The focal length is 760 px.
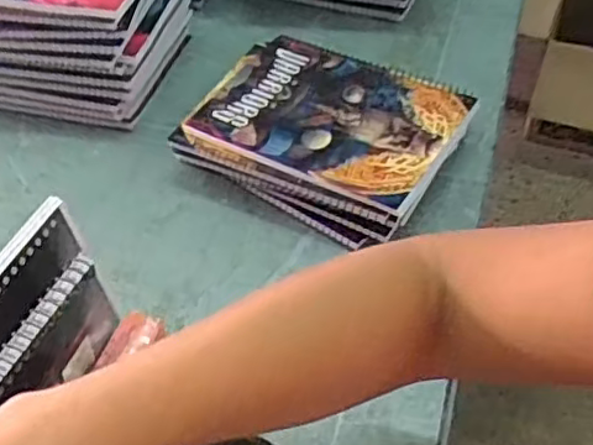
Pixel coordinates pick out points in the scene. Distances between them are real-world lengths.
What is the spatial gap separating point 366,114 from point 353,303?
0.326 metres

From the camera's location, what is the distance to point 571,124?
1.863 m

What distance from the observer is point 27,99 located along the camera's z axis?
696mm

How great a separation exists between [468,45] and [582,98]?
3.804 ft

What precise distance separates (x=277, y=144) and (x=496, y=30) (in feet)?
1.086

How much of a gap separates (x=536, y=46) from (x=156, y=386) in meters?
1.953

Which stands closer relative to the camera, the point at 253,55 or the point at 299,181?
the point at 299,181

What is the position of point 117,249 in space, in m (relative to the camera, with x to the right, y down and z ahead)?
(-0.140, 0.021, 0.591)

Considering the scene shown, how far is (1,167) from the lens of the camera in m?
0.663

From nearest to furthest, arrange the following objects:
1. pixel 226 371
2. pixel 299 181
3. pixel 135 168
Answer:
1. pixel 226 371
2. pixel 299 181
3. pixel 135 168

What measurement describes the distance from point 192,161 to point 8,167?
17.1 cm

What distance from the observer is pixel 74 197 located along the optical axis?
628 mm

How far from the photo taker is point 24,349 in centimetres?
32.2

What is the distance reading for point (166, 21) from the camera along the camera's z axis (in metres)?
0.747

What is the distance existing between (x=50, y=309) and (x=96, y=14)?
36.0 centimetres

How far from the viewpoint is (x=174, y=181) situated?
63.7cm

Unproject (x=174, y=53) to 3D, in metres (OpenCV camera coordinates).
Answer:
(-0.121, -0.167, 0.748)

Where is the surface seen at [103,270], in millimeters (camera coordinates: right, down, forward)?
(-148, 36, 577)

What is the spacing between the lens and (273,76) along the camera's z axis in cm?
66.3

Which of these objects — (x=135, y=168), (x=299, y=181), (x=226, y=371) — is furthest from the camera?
(x=135, y=168)

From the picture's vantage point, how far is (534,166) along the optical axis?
195.0 cm

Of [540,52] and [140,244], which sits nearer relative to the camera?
[140,244]

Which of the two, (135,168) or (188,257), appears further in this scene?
(135,168)
